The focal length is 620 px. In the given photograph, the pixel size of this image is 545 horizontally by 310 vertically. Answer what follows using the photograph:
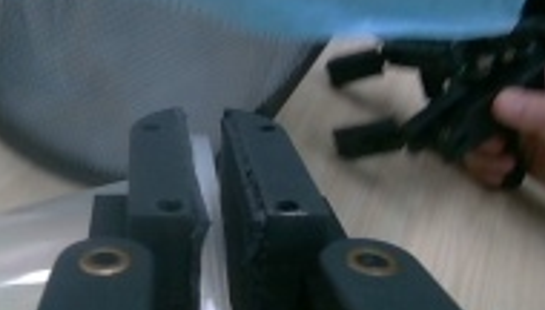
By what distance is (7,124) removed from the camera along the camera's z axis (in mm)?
288

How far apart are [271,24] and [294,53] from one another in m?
0.091

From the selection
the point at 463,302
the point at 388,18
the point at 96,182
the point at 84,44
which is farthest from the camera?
the point at 463,302

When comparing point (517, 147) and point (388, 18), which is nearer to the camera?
point (388, 18)

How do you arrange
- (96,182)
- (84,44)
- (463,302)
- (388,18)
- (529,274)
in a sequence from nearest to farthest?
(388,18)
(84,44)
(96,182)
(463,302)
(529,274)

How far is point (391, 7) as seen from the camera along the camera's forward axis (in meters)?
0.217

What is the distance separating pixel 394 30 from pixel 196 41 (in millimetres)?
79

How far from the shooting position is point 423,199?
0.433m

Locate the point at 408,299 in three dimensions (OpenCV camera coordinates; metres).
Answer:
(0.014, 0.015, 0.071)

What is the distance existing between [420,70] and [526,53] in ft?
0.248

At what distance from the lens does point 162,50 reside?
257 mm

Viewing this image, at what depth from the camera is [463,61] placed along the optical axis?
0.422m

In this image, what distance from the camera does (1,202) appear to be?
273 millimetres

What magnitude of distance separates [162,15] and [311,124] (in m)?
0.208

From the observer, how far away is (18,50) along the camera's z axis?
267 millimetres

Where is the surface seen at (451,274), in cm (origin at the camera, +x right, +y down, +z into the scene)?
(10.0, 6.8, 39.0)

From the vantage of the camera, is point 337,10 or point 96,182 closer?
point 337,10

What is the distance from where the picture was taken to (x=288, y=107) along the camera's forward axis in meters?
0.442

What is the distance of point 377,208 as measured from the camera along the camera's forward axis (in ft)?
1.325

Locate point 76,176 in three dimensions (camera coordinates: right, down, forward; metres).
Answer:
(-0.097, 0.011, 0.297)

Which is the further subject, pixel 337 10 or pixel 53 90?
pixel 53 90

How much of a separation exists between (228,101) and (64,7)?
0.284 ft

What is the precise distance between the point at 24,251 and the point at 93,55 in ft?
0.298
